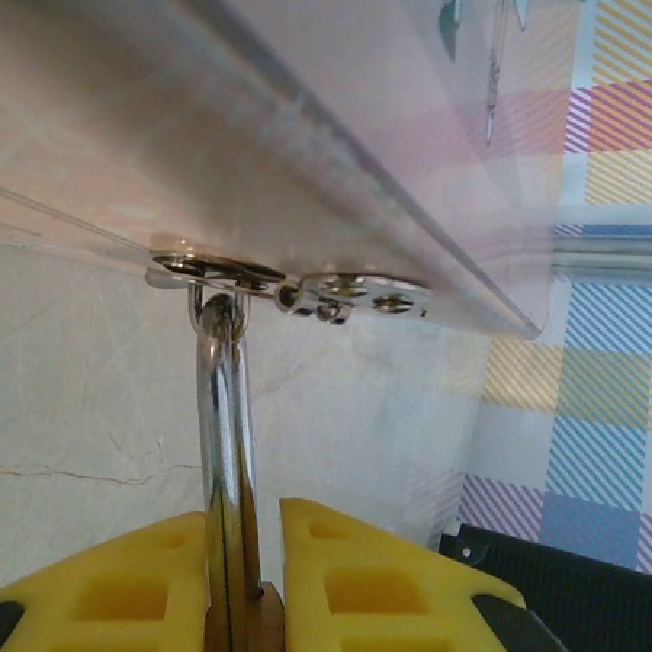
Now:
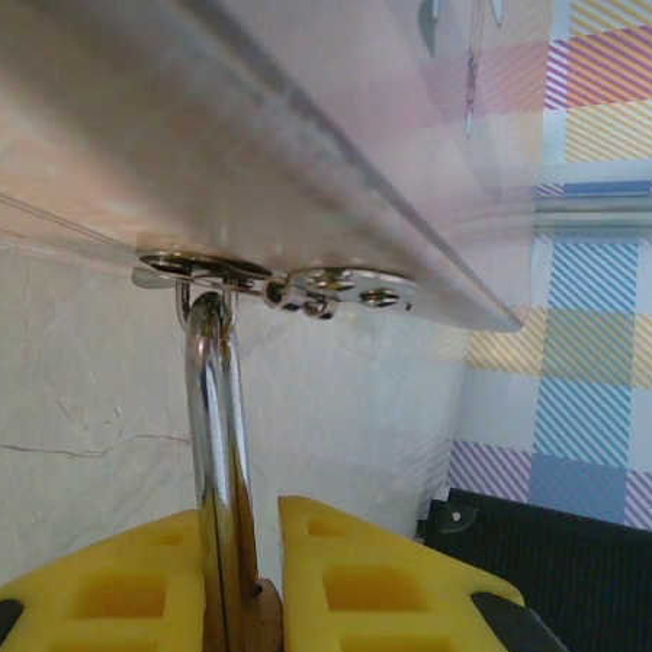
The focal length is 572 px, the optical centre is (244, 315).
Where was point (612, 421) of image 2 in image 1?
[626, 464]
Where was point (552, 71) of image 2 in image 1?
[574, 117]
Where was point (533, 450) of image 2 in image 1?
[546, 489]
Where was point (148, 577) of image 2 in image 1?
on the gripper
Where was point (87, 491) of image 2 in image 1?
[129, 516]
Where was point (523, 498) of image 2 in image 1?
[535, 538]
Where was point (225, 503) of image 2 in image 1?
moved
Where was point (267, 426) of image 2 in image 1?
[290, 458]
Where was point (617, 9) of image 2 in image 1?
[640, 61]
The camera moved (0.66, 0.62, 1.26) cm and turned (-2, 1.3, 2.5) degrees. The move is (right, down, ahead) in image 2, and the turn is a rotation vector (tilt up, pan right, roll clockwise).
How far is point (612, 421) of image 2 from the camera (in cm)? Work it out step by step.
In image 1: (626, 464)
Lens distortion: small
Without the rotation = (626, 464) rotated by (2, -1.3, -2.5) degrees = (610, 425)
Disparity in y = 425 - 421 = 4 px, too small to triangulate
Depth by eye: about 60.3 cm
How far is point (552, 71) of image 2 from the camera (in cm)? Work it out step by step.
In image 1: (574, 117)
Lens distortion: small
Without the rotation = (574, 117) rotated by (2, -1.3, -2.5) degrees = (552, 83)
Disparity in y = 83 - 71 = 12 px
Pixels from centre = 83 - 315 = -232 px
Depth = (focal length * move down - pixels from centre * move ahead) / disparity = (572 * 0.62 - (-232) * 1.26) / 12 = (354.64 - (-292.32)) / 12 = 646.96 / 12 = 53.9 cm
